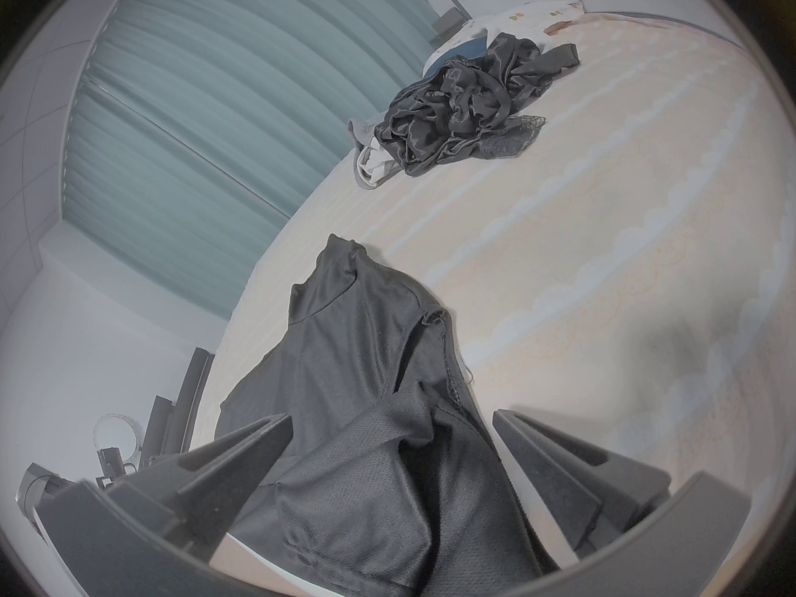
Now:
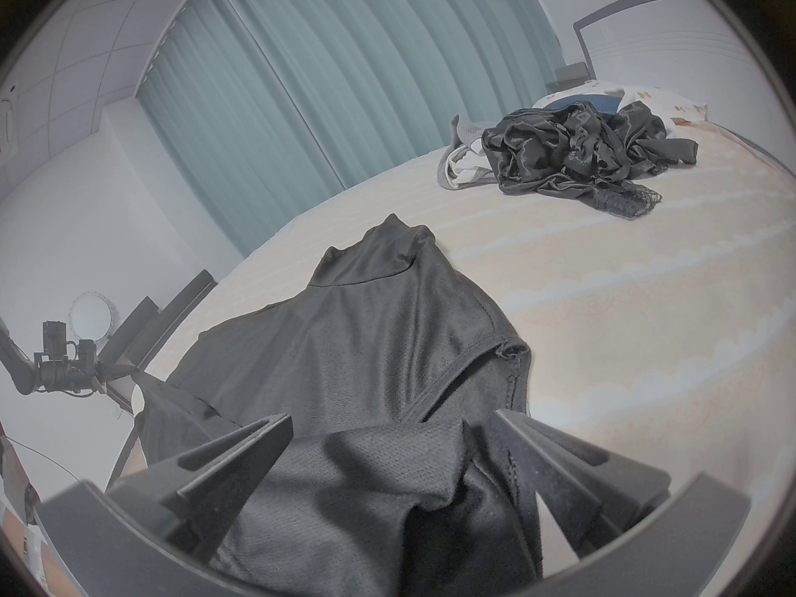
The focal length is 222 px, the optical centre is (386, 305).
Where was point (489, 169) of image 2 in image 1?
[393, 160]
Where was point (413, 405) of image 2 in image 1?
[386, 383]
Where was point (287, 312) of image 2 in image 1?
[281, 354]
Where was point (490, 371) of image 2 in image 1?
[427, 337]
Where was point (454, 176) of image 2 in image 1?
[369, 176]
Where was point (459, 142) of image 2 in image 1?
[361, 145]
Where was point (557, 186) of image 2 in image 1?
[451, 152]
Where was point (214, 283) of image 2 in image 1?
[212, 355]
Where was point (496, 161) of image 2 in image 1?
[395, 151]
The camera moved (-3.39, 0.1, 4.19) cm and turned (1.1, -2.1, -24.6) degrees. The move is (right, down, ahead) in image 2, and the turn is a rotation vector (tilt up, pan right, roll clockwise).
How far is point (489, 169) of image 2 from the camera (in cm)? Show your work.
Same point in image 1: (393, 160)
Lens distortion: too large to triangulate
Estimated depth ≈ 28.7 cm
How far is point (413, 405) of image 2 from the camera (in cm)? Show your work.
Same point in image 1: (386, 383)
Lens distortion: small
With the camera's turn undone = (386, 383) rotated by (-1.1, 2.1, 24.6) degrees = (360, 382)
Shift in x = 360 − 413 = -53 px
Pixels from centre = 360 − 386 = -26 px
Depth = (focal length × move right − pixels from centre × move ahead) ÷ shift = (222 × (-3.39) − (-26) × 4.19) ÷ (-53) = (-752.58 − (-108.94)) ÷ (-53) = -643.64 ÷ (-53) = 12.1 cm
